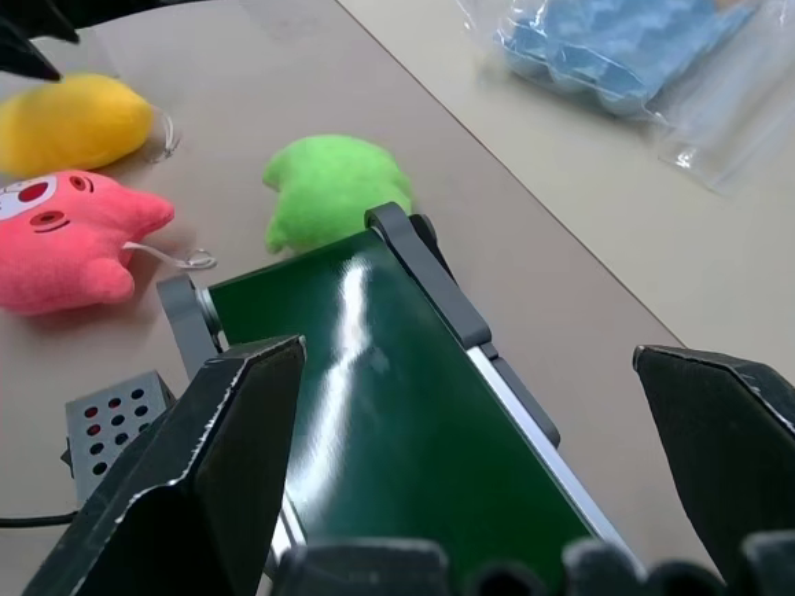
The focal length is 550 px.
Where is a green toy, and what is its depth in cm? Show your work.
Position in the image: (327, 177)
Edges: (277, 204), (396, 164)
Size in pixels = √((396 − 277)² + (204 − 164)²) = 126 px
Real size ≈ 7.1 cm
Depth = focal length × real size / size in pixels = 550 × 7.1 / 126 = 31.0 cm
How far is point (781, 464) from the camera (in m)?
0.064
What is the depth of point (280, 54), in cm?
48.1
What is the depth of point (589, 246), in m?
0.335
